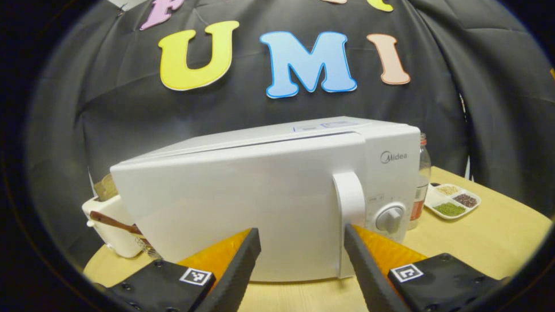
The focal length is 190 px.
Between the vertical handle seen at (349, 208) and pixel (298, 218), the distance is 0.06 m.
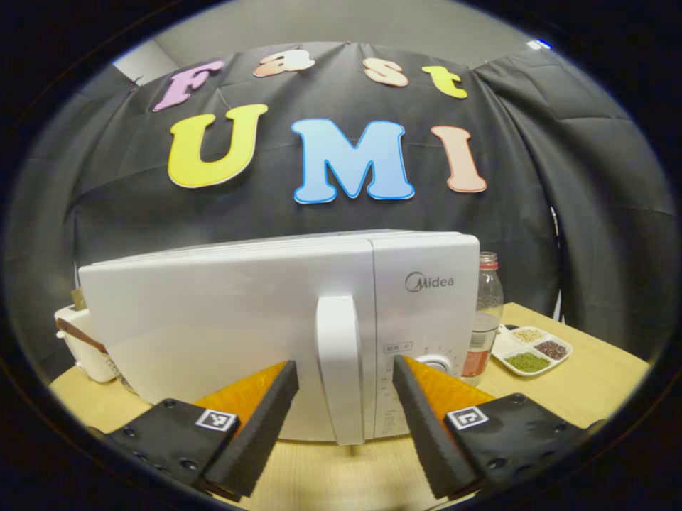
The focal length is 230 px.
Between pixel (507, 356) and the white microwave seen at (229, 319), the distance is 0.46 m.
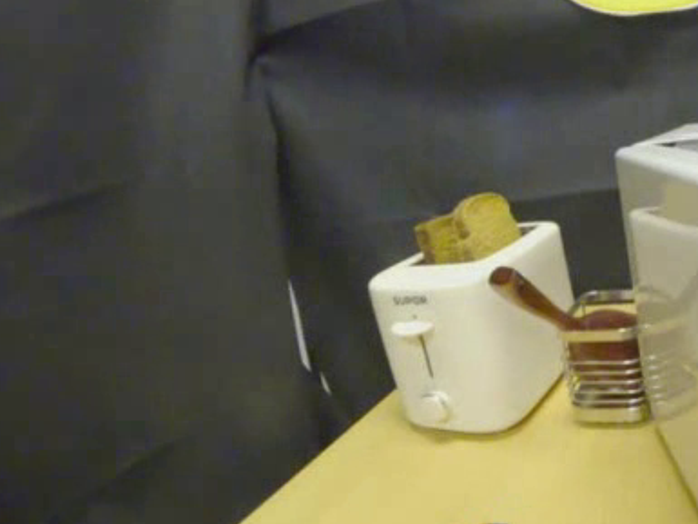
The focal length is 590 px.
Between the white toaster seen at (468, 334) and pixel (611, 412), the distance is 0.16 m.
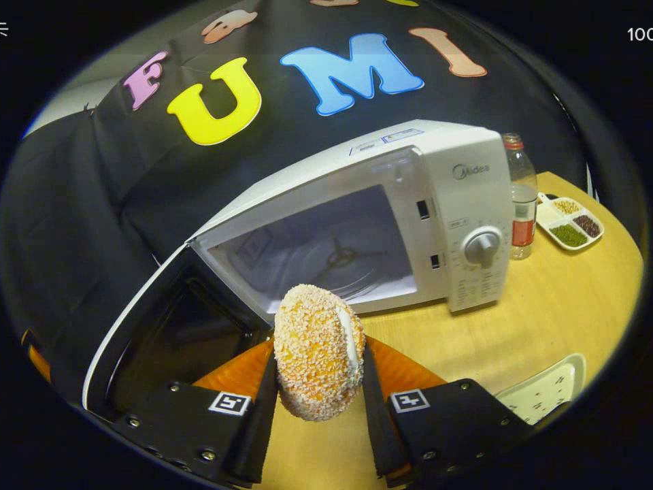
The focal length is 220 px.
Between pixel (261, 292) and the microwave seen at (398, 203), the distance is 0.28 m.
